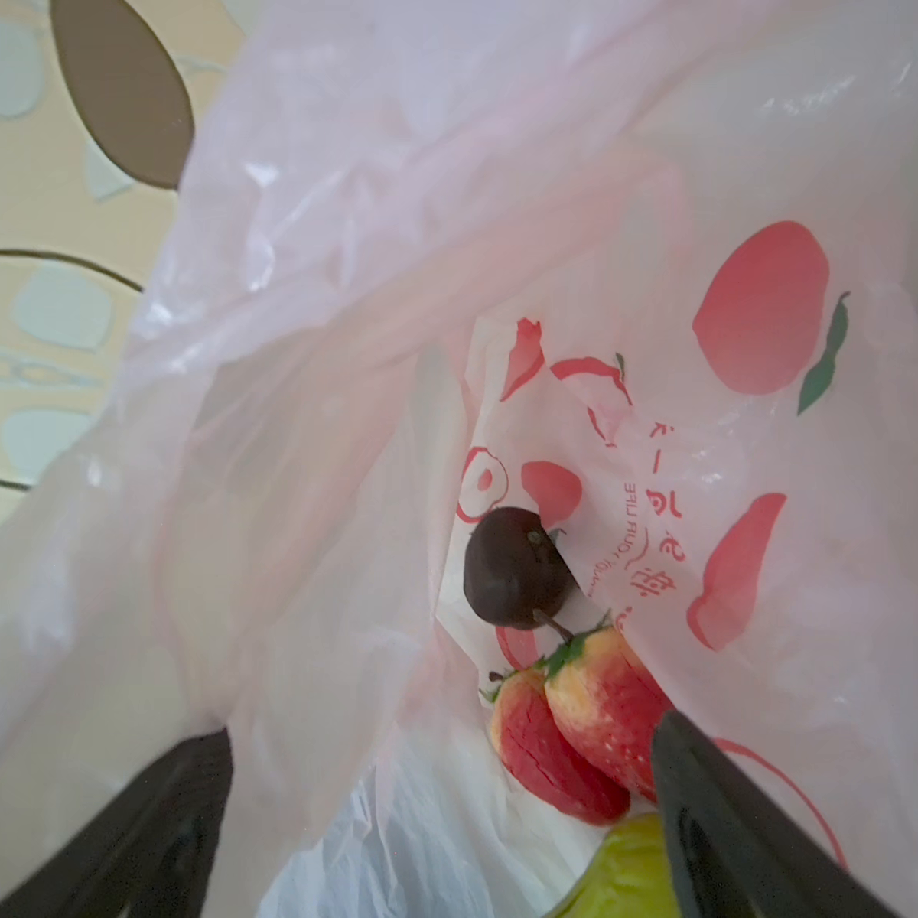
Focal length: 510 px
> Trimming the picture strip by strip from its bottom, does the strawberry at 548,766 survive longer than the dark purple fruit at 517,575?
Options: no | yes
no
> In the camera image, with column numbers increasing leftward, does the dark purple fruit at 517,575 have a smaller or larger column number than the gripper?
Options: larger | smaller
smaller
